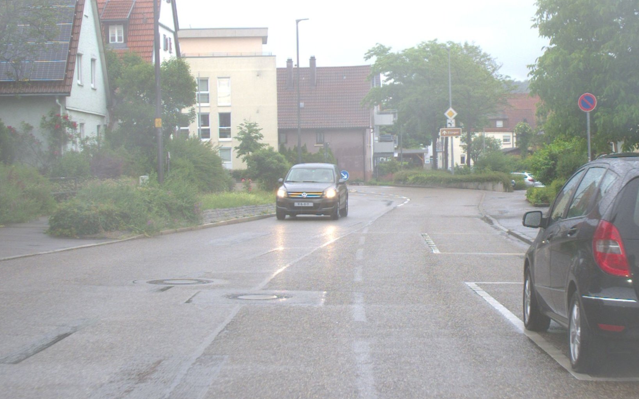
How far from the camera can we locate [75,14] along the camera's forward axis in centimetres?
3760

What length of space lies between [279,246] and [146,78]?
2801 cm

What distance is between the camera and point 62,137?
1756 inches

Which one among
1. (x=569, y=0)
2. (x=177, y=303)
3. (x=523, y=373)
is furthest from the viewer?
(x=569, y=0)

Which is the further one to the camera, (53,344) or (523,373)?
(53,344)

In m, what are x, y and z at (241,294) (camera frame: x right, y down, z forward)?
(-0.90, 1.08, 15.41)

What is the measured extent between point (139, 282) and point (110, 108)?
3405cm

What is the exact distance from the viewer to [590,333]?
9.69m

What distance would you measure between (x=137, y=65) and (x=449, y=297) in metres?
37.3

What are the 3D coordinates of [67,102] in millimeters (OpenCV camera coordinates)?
(-8453, -3225, 44919)

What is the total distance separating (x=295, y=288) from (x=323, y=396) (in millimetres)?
7273

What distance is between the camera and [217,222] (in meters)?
32.0

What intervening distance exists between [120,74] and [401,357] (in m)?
44.1

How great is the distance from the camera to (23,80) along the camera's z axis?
1769 inches

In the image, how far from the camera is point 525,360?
10.5m

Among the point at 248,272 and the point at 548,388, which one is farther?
the point at 248,272

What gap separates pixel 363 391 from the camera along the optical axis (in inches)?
356

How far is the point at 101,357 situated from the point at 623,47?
26.9 metres

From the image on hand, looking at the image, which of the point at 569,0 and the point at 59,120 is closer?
the point at 569,0

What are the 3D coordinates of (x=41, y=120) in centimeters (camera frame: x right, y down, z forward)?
(-935, -266, 4498)

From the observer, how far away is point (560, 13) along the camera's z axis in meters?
36.9

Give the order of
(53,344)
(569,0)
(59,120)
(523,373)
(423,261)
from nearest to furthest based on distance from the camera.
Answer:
1. (523,373)
2. (53,344)
3. (423,261)
4. (569,0)
5. (59,120)

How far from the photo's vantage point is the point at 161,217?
92.0 feet
